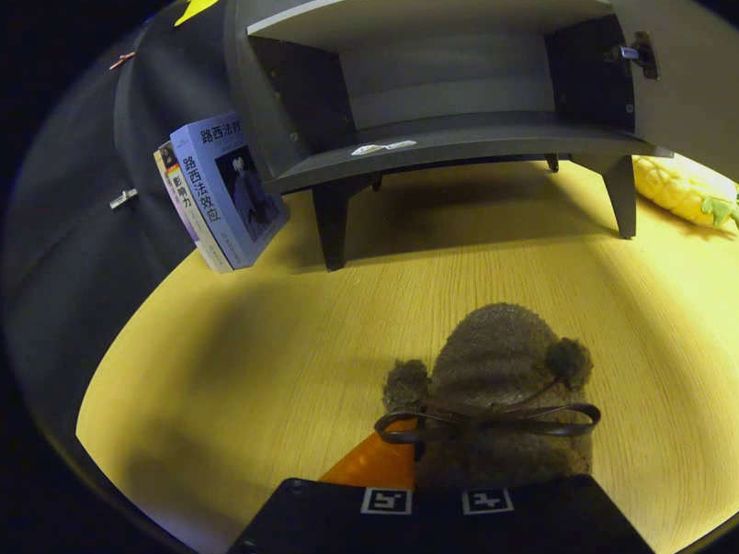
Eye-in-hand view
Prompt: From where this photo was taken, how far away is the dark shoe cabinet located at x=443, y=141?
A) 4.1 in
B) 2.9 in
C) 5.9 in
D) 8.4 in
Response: D) 8.4 in

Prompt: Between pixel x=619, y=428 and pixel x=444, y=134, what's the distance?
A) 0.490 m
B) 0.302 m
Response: B) 0.302 m

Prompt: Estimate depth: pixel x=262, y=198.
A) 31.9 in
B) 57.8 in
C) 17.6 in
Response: C) 17.6 in

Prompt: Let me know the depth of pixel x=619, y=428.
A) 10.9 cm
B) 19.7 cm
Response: A) 10.9 cm

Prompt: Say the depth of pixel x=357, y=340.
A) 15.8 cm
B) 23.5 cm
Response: B) 23.5 cm

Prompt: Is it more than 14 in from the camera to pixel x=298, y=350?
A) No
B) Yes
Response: A) No

